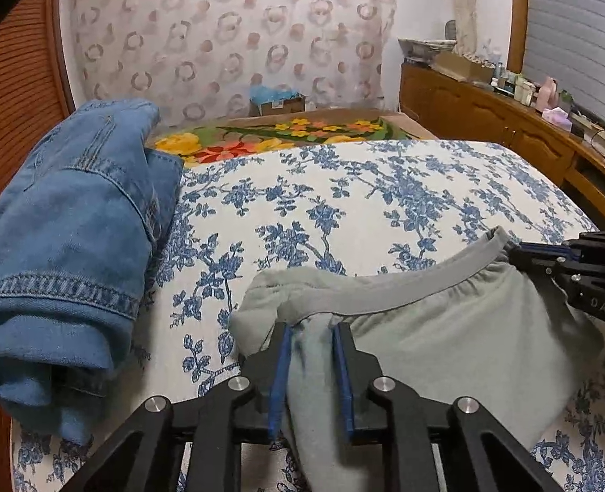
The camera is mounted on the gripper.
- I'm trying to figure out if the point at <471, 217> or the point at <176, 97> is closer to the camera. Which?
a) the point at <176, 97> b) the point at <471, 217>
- b
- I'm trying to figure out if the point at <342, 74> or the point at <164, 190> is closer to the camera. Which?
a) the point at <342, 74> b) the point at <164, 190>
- b
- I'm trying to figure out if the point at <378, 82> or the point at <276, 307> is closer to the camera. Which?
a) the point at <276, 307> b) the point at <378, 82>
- a
